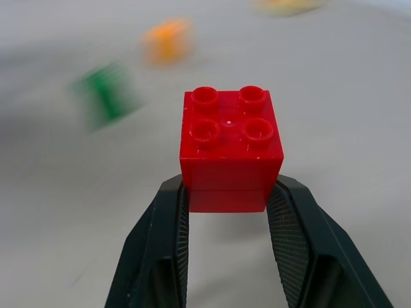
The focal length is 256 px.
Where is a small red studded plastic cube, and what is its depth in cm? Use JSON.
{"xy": [230, 146], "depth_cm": 7.7}
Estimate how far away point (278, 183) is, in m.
0.086
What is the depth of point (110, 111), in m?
0.230
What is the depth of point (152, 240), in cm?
6.2
